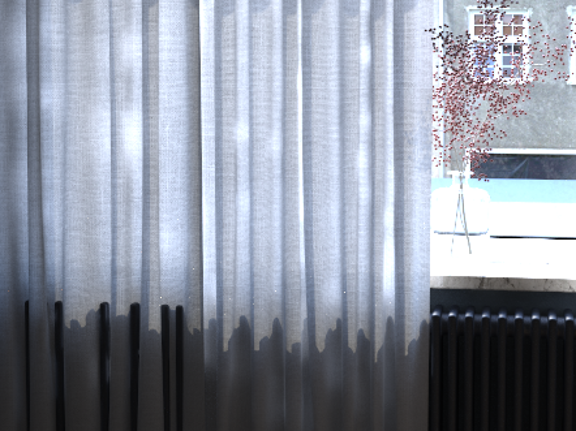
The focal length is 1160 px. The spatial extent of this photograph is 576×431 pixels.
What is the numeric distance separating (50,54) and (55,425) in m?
1.10

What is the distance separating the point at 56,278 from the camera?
347 cm

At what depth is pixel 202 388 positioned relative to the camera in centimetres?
336

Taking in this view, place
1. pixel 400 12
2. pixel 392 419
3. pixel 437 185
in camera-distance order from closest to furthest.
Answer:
pixel 400 12 < pixel 392 419 < pixel 437 185

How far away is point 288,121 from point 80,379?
3.23 ft

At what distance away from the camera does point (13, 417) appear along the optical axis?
138 inches

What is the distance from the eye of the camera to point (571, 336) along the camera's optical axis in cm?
317

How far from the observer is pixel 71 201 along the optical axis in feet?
11.1

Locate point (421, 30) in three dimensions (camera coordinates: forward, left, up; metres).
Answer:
(3.13, -0.37, 0.51)

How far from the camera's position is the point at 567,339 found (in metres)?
3.18

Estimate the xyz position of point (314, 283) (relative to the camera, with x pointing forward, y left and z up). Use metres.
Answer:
(3.23, -0.08, -0.19)

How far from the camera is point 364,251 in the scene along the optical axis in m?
3.23

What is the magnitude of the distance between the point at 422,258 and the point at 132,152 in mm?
897

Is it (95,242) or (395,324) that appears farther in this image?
(95,242)

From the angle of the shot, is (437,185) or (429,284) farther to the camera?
(437,185)

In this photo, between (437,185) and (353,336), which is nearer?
(353,336)

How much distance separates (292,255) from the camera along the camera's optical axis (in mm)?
3236

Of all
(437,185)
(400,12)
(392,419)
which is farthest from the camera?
(437,185)

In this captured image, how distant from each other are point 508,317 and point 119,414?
45.9 inches

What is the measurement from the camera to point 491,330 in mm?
3254

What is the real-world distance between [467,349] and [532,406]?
24cm

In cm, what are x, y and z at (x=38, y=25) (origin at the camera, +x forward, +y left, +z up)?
(334, 72, 55)

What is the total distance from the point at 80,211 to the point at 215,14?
700 mm
